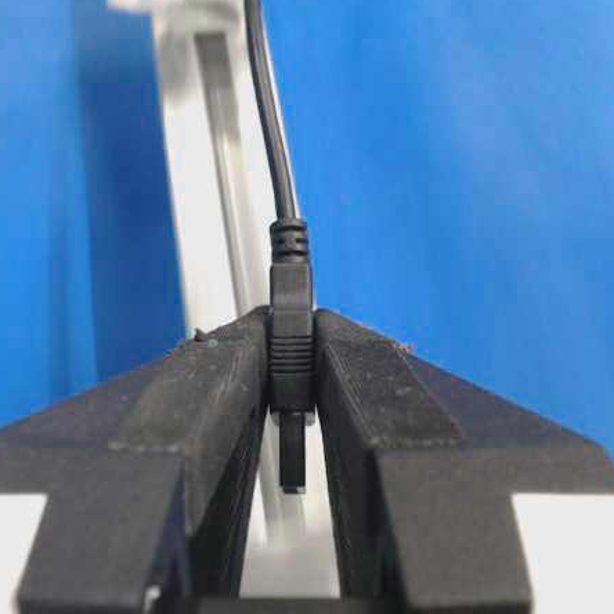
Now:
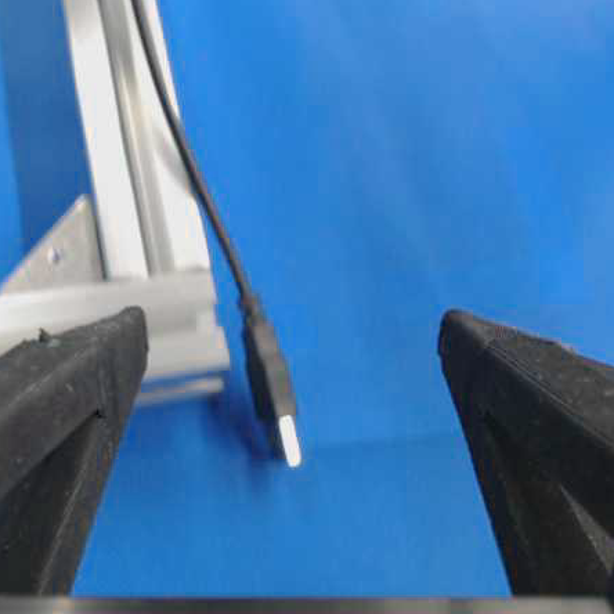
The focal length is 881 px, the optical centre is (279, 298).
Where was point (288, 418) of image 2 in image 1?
out of view
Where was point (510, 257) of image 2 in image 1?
out of view
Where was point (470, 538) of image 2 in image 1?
out of view
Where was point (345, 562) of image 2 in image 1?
out of view
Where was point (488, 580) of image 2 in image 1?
out of view
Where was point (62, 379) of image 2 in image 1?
on the gripper
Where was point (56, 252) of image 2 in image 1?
hidden
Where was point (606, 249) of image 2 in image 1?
out of view
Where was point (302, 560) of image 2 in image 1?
out of view
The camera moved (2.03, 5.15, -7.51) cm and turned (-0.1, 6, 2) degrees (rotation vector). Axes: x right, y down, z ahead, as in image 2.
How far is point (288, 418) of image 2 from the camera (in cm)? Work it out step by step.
Match in image 1: out of view, so can't triangulate
Depth ≈ 25.1 cm
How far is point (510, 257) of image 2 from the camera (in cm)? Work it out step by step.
Match in image 1: out of view, so can't triangulate
Depth ≈ 30.7 cm
